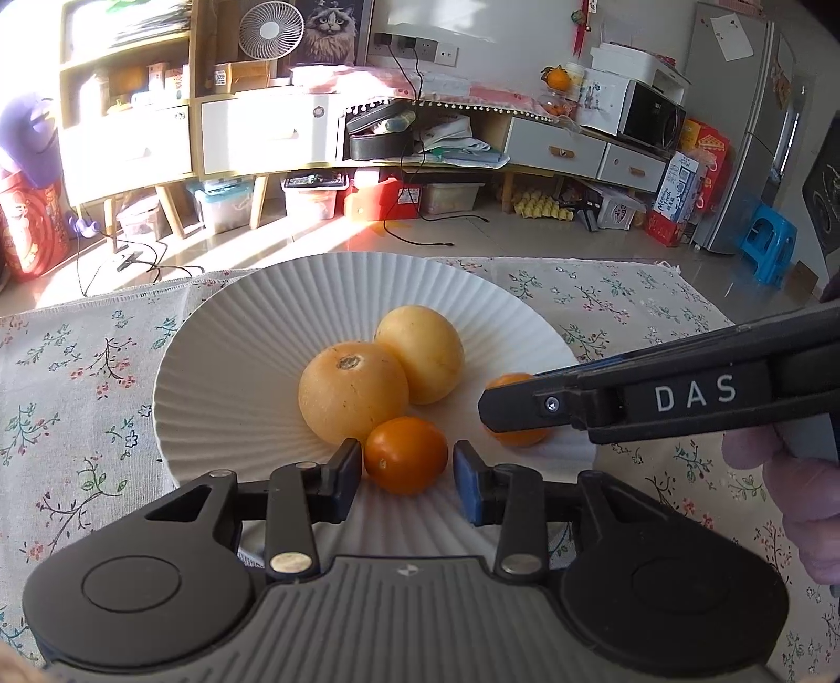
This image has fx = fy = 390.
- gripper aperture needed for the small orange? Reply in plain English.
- Probably around 32 millimetres.
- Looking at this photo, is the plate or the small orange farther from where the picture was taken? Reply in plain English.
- I think the plate.
